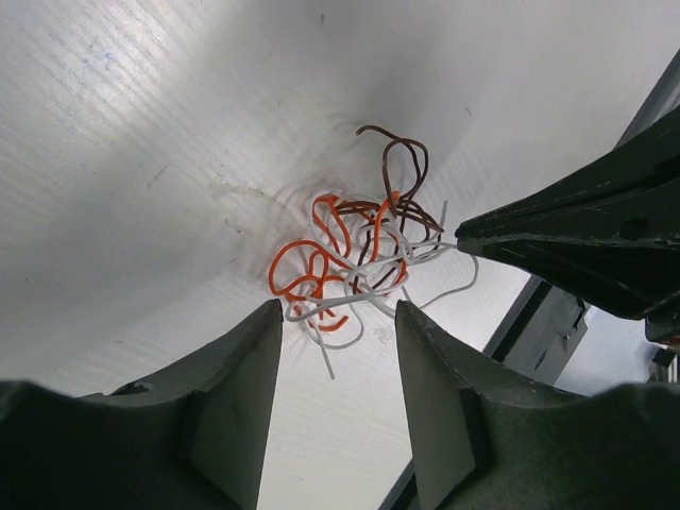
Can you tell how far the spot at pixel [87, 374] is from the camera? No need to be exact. 6 inches.
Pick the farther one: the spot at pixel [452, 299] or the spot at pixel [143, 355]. The spot at pixel [452, 299].
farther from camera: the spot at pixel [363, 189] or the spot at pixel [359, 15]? The spot at pixel [363, 189].
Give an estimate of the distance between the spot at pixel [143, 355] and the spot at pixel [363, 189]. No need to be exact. 5 inches.
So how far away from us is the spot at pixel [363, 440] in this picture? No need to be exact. 10 inches.
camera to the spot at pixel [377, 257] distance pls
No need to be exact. 8 inches.
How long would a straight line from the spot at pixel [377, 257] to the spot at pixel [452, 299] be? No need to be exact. 3 inches.
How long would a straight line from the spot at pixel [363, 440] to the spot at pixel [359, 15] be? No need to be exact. 9 inches.
